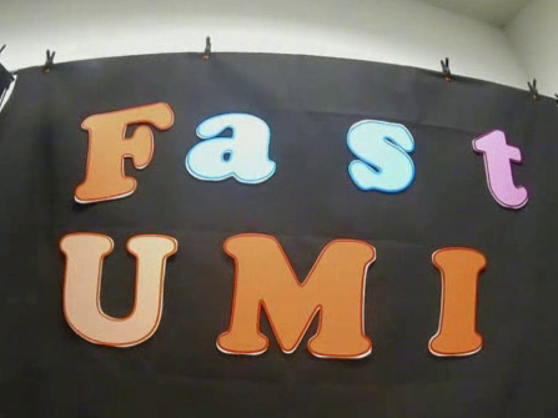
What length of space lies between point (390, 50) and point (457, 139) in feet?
3.846

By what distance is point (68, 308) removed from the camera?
821 millimetres

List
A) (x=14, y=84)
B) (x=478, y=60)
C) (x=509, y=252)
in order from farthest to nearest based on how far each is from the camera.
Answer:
(x=478, y=60) > (x=14, y=84) > (x=509, y=252)

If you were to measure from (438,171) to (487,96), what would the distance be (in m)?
0.504

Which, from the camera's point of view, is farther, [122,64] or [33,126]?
[122,64]

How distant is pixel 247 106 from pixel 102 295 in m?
0.693

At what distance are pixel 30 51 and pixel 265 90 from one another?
1483 mm

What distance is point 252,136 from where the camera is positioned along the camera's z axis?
106.5 cm

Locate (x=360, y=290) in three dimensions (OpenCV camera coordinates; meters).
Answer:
(0.181, 0.200, 0.874)

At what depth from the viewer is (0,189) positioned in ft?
3.048

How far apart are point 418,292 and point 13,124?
127.1 centimetres

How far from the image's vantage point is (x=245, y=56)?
1.254m

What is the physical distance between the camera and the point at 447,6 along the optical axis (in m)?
2.433

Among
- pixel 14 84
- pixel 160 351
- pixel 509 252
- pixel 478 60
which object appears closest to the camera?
pixel 160 351

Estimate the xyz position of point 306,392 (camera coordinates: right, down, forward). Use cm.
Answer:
(6.3, 43.4, 77.2)

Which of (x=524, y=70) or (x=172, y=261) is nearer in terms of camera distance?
(x=172, y=261)

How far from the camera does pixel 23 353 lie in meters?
0.759

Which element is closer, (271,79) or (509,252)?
(509,252)

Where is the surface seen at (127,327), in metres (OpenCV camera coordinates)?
(-0.329, 0.289, 0.811)

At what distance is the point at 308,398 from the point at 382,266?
376 mm

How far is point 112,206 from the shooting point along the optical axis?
3.125ft

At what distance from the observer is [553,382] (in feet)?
2.711

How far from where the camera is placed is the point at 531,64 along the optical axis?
222.8 cm
